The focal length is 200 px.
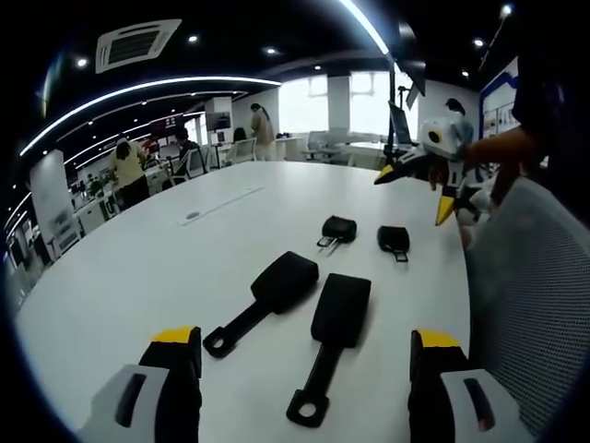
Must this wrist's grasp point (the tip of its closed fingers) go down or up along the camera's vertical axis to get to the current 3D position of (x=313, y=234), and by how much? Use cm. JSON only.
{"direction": "up", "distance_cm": 6.1}

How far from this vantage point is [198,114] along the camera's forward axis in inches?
184.41

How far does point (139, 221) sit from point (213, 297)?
0.503 metres

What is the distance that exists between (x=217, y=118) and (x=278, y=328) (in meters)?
5.529

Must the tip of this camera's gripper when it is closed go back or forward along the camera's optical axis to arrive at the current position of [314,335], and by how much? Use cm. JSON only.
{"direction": "forward", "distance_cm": 5.1}

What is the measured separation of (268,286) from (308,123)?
15.803 feet

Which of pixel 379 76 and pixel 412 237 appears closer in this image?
pixel 412 237

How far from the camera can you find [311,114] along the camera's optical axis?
13.211ft

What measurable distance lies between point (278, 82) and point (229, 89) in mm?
1434

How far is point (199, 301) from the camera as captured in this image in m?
0.224

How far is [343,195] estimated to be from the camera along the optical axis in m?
0.518

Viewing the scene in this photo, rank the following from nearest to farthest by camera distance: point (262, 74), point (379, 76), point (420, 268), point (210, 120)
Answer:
point (420, 268) < point (379, 76) < point (262, 74) < point (210, 120)

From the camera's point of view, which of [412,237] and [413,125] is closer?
[412,237]

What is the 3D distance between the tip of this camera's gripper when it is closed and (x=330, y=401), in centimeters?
8.5

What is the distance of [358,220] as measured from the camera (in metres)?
0.391

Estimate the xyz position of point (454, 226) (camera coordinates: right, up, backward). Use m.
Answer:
(0.344, 0.022, -0.354)

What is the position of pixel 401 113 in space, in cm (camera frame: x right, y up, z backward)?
(50.8, 64.2, -78.2)

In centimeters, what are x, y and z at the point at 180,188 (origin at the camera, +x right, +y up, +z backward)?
(-56.6, 21.7, -74.9)

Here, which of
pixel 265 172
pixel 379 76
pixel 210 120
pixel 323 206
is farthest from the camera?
pixel 210 120

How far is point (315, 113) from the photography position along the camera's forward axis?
3.952 m

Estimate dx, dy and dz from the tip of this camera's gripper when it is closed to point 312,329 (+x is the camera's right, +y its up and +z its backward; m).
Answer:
(0.004, -0.029, -0.054)

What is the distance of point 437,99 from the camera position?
241.7cm

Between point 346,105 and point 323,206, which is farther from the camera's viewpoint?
point 346,105

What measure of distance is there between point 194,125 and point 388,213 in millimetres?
6715

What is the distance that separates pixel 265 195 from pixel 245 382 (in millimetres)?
484

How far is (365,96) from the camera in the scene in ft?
10.509

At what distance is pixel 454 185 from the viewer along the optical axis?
9.32 inches
